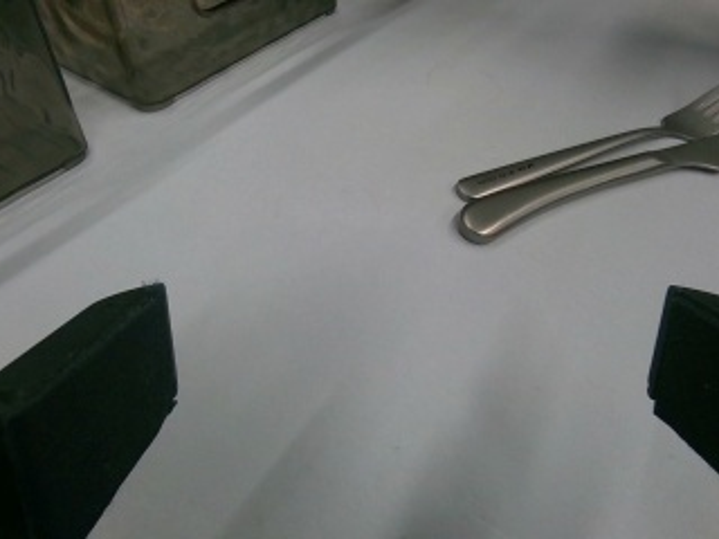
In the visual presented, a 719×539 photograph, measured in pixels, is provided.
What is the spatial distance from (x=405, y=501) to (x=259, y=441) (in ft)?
0.137

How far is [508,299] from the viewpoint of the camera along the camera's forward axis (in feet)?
0.554

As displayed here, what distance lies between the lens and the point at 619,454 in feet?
0.450

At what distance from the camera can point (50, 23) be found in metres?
0.212

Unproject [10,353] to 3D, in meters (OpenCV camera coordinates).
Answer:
(-0.101, 0.024, 0.142)

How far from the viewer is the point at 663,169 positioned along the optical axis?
21.8 centimetres

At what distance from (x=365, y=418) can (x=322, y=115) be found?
5.78 inches

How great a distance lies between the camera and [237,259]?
0.561 ft

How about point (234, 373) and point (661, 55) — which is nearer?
point (234, 373)

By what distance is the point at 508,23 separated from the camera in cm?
30.8

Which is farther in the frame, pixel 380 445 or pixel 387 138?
pixel 387 138

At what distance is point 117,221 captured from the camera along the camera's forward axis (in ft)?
0.582

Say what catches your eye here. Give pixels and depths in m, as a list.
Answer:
- fork [621,140]: 0.228 m

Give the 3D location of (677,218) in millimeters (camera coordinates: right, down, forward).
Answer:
(135, -21, 203)

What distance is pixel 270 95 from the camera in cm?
23.5

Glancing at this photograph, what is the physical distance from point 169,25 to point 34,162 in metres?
0.077

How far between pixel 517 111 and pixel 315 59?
109mm

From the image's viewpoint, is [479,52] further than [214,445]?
Yes
